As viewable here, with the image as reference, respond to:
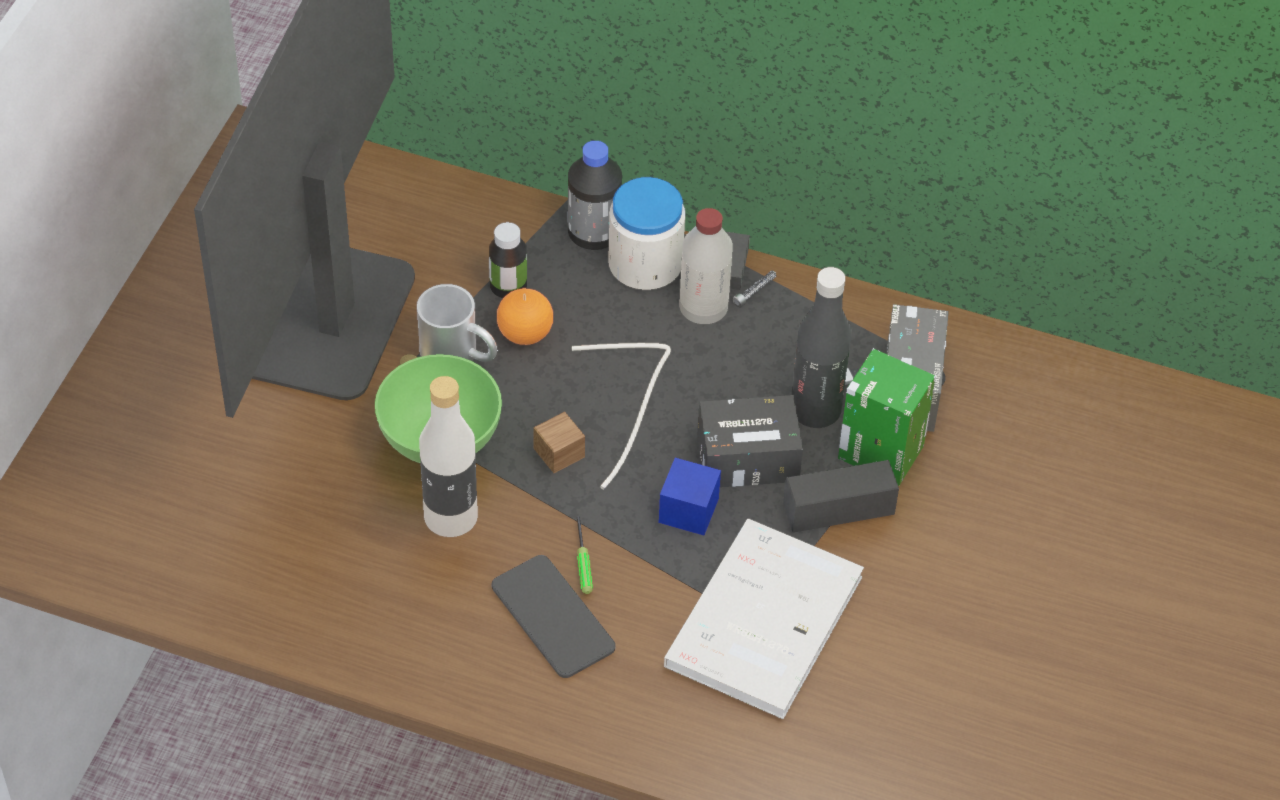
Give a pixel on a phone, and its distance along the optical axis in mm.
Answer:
(553, 616), 2990 mm

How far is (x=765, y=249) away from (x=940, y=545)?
77.7cm

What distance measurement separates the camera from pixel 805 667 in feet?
9.654

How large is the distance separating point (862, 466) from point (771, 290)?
319 mm

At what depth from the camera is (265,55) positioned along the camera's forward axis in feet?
14.628

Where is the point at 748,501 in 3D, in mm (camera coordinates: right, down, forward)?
(123, 115, 3100)

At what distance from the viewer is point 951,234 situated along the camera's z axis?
3585 millimetres

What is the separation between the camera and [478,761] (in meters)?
3.651

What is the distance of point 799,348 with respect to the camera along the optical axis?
3.084 m

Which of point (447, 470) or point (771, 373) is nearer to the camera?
point (447, 470)

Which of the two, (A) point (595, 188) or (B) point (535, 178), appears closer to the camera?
(A) point (595, 188)

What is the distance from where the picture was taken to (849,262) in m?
3.695

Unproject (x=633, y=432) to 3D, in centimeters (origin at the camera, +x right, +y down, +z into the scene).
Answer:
(-0.7, 3.7, 315.1)

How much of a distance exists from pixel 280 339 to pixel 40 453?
308mm

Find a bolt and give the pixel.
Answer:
[753, 289]

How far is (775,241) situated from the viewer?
371.5cm

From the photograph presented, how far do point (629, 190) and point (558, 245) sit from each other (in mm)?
141

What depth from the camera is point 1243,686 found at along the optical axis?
2965 mm

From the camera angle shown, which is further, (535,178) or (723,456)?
(535,178)
